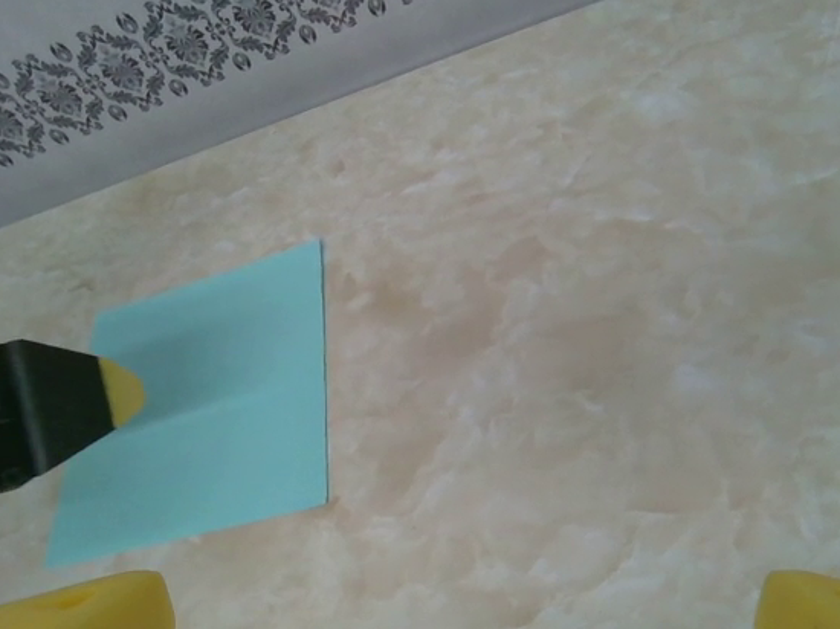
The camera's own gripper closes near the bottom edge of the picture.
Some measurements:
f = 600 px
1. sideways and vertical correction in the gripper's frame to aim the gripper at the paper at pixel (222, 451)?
139 millimetres left, 120 millimetres down
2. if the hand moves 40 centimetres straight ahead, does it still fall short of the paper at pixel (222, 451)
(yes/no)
no
